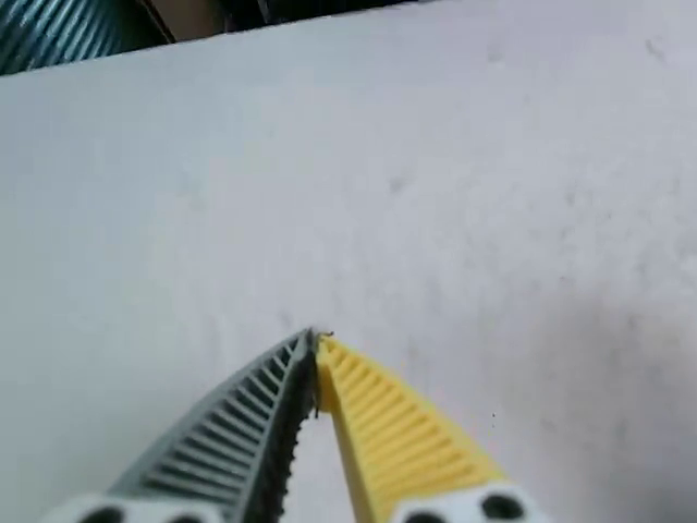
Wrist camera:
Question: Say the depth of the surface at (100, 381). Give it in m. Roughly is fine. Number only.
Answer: 0.25

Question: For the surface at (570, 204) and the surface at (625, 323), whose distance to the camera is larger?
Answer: surface at (570, 204)

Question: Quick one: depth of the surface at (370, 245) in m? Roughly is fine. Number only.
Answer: 0.27

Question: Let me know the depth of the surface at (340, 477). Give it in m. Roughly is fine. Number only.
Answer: 0.22

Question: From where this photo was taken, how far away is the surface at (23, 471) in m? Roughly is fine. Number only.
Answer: 0.23

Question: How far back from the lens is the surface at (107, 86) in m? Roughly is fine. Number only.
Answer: 0.37

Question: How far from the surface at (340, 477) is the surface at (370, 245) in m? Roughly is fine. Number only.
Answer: 0.12

